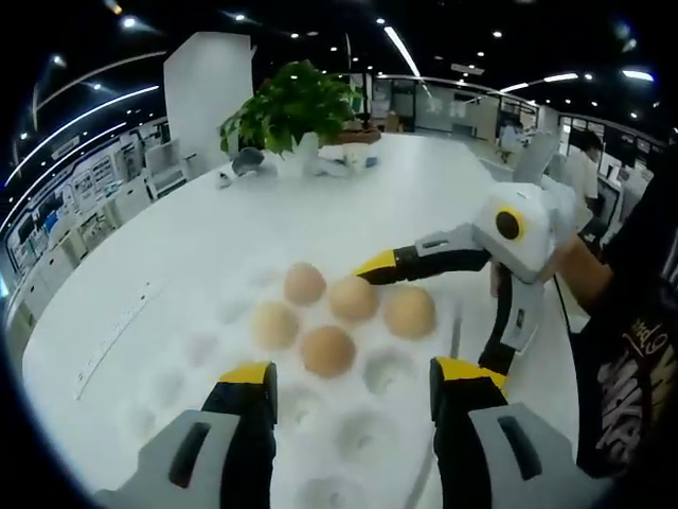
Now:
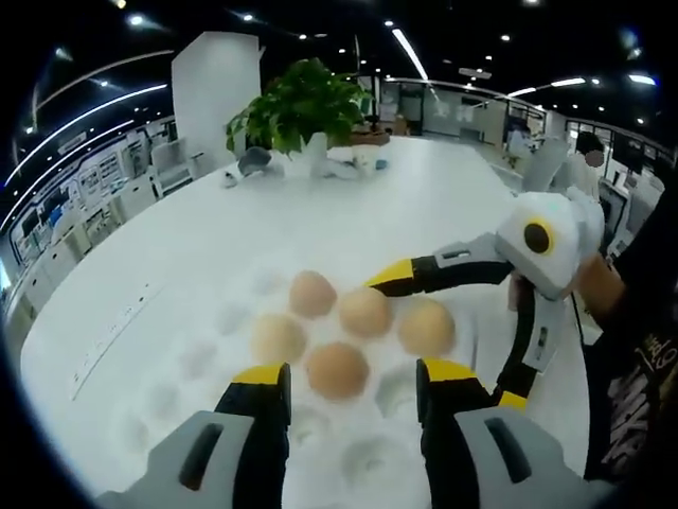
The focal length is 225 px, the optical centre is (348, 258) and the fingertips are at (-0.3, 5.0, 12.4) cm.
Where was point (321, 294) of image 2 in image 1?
[312, 284]
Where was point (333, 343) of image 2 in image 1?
[324, 326]
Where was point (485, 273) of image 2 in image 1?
[465, 261]
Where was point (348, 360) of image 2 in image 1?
[337, 341]
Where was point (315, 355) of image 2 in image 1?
[308, 339]
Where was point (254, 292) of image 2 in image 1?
[251, 285]
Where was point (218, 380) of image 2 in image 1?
[220, 366]
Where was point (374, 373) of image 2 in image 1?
[361, 353]
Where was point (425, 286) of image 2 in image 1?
[407, 275]
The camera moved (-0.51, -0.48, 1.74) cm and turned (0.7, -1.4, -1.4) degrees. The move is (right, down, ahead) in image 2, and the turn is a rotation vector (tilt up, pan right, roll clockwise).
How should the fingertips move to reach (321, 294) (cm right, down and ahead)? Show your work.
In image 1: (312, 284)
Lens distortion: small
Without the rotation = (312, 284) rotated by (-0.7, 1.4, 1.4) degrees = (317, 286)
Disparity in y = 286 - 294 = -8 px, too small to triangulate
Depth ≈ 18.4 cm
Right of the camera = (x - centre x) * depth / focal length = (321 - 348) * 18.4 / 225 = -2.2 cm
Down from the camera = (y - centre y) * depth / focal length = (294 - 258) * 18.4 / 225 = 2.9 cm
From the fingertips = (right, down, depth) - fingertips = (-2.2, 2.9, 18.4) - (-0.3, 5.0, 12.4) = (-1.9, -2.1, 6.0) cm
Would closing now pinch that exact spot? no
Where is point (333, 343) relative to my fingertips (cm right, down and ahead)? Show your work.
In image 1: (324, 326)
Lens distortion: small
Without the rotation = (324, 326) rotated by (-0.7, 1.4, 1.4) degrees = (328, 328)
Disparity in y = 328 - 343 = -15 px
Pixels from centre = 328 - 258 = 70 px
Depth = (focal length * move down - pixels from centre * move ahead) / disparity = (225 * (-0.48) - 70 * 1.74) / (-15) = (-108 - 121.8) / (-15) = -229.8 / (-15) = 15.3 cm
Right of the camera ≈ -1.1 cm
Down from the camera ≈ 6.1 cm
From the fingertips = (right, down, depth) - fingertips = (-1.1, 6.1, 15.3) - (-0.3, 5.0, 12.4) = (-0.8, 1.1, 2.9) cm
Would closing now pinch that exact spot? no
